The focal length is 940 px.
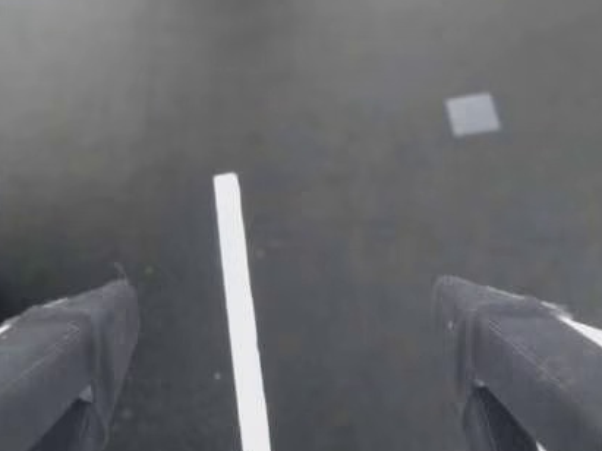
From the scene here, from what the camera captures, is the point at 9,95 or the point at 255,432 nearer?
the point at 255,432

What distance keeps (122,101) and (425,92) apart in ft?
0.418

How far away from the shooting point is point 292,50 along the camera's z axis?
1.327 feet

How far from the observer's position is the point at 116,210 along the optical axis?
372mm

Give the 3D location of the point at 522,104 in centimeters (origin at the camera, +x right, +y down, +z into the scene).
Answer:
(8.9, -4.9, 38.1)

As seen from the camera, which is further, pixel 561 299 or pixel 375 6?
pixel 375 6

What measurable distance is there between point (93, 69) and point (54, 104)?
0.023 meters

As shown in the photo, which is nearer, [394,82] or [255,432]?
[255,432]

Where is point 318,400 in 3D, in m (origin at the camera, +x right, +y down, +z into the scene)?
(0.006, 0.062, 0.327)

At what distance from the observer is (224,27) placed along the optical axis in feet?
1.358

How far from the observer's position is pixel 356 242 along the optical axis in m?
0.357

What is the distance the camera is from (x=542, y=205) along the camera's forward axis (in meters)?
0.358

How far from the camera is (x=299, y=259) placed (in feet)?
1.164

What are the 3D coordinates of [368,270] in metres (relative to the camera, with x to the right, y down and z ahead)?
(0.025, 0.017, 0.350)

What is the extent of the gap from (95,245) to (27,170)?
4.9cm

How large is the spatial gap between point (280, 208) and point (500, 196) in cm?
8.5

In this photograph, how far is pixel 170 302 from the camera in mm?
350

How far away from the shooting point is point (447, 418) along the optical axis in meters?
0.320

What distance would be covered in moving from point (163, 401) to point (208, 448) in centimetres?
2.4

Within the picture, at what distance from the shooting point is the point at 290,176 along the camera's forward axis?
0.373 meters
